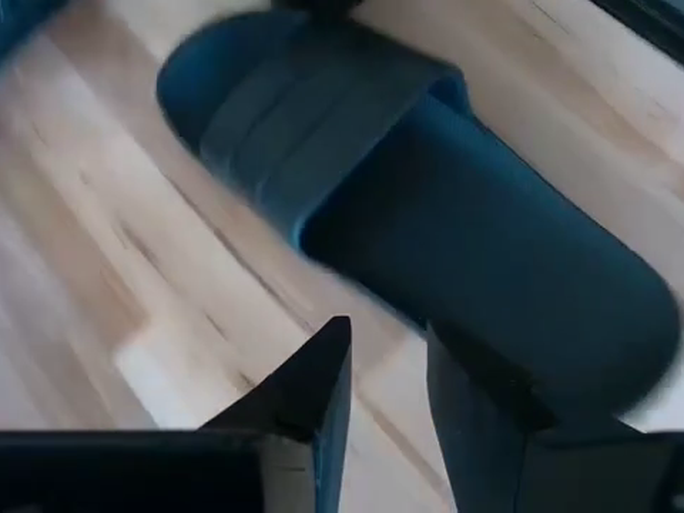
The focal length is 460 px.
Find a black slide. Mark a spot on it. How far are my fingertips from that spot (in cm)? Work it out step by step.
Where the fingertips would meet: pixel (396, 340), depth ~ 11.0 cm
Black slide: pixel (319, 116), depth ~ 18.5 cm
Forward = object depth - fingertip depth = 18.5 - 11.0 = 7.5 cm
Right of the fingertips ~ -2.4 cm
Down from the fingertips ~ -7.7 cm
Distance = sqrt(forward**2 + right**2 + down**2) = sqrt(7.5**2 + (-2.4)**2 + (-7.7)**2) = 11.0 cm
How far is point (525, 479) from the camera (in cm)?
5.9
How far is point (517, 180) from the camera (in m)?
0.22
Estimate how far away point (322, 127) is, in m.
0.18
